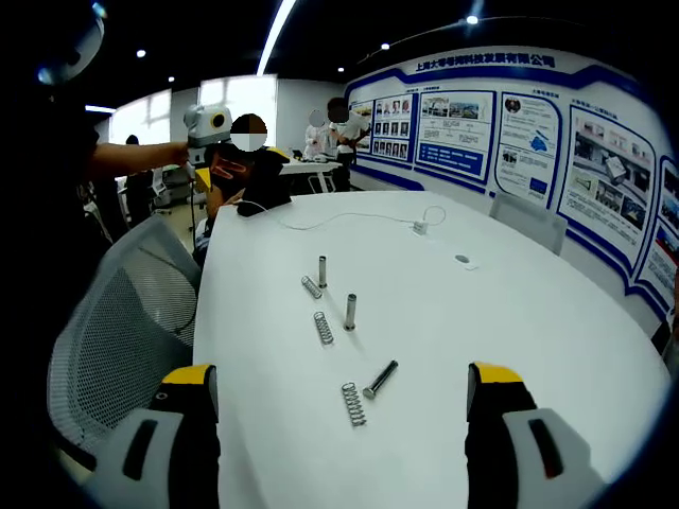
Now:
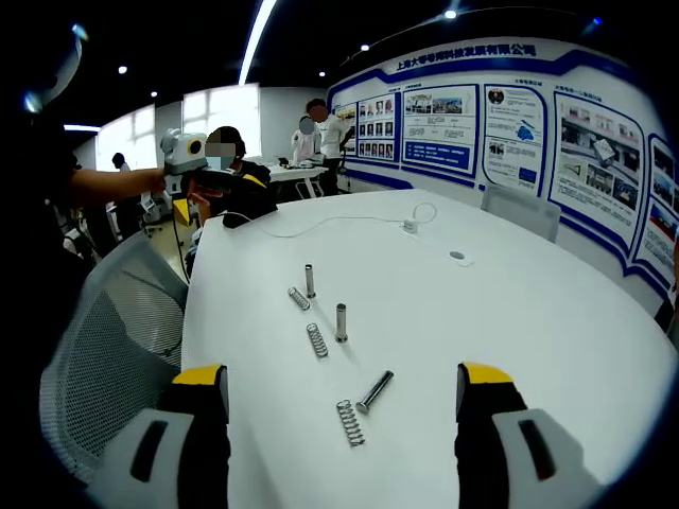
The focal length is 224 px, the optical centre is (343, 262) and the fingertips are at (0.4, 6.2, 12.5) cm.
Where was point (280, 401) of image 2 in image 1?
[287, 382]
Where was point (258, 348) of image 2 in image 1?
[268, 332]
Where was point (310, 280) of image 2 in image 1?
[323, 271]
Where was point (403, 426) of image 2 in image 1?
[404, 412]
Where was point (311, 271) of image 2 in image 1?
[324, 263]
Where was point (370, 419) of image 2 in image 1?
[375, 403]
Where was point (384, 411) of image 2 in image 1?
[388, 398]
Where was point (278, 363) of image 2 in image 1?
[287, 346]
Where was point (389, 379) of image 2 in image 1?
[394, 368]
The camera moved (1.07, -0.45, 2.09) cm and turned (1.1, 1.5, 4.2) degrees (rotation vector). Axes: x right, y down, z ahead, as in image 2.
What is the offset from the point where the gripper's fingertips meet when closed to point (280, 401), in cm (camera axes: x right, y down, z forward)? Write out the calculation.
In image 1: (287, 382)
Lens distortion: too large to triangulate
Estimated depth ≈ 20.6 cm
Right of the camera ≈ -6.9 cm
Down from the camera ≈ 15.3 cm
Offset = (right, down, depth) - fingertips = (-6.9, 15.3, 20.6) - (0.4, 6.2, 12.5) = (-7.3, 9.1, 8.1) cm
Would the fingertips close on that exact spot? no
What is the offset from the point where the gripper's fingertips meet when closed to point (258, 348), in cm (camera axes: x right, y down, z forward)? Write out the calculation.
In image 1: (268, 332)
Lens distortion: too large to triangulate
Estimated depth ≈ 27.1 cm
Right of the camera ≈ -11.5 cm
Down from the camera ≈ 11.6 cm
Offset = (right, down, depth) - fingertips = (-11.5, 11.6, 27.1) - (0.4, 6.2, 12.5) = (-11.9, 5.4, 14.6) cm
Would the fingertips close on that exact spot? no
